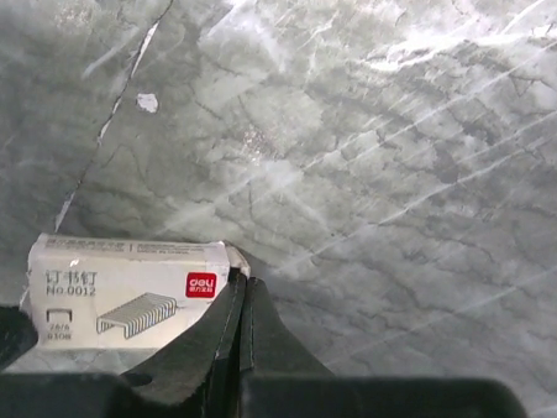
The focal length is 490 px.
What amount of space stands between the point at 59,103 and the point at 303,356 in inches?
4.62

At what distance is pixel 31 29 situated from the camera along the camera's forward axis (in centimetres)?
14.9

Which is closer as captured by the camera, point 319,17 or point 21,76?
point 319,17

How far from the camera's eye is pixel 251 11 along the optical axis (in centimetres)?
13.2

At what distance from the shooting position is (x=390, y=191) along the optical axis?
13.6 centimetres

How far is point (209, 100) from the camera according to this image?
142mm

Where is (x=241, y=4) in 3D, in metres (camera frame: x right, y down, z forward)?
(-0.010, -0.055, 0.132)

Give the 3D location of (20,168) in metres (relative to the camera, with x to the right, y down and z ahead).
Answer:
(-0.089, -0.014, 0.166)

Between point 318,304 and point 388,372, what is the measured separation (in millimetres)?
31

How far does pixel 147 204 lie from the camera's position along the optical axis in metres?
0.16

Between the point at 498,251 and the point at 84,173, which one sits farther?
the point at 84,173

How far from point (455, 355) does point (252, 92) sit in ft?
0.32

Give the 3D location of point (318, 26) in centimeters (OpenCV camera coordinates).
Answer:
(1.0, -4.7, 12.9)

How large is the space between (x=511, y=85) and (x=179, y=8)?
0.294 feet

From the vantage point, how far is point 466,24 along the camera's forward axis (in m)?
0.12

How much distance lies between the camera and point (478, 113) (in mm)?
125

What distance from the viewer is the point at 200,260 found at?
0.14 meters

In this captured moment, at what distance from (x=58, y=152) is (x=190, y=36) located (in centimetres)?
6.1

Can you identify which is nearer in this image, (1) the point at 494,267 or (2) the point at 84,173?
(1) the point at 494,267

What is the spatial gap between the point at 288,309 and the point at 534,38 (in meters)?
0.10

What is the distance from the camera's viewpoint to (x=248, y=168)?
0.14 m
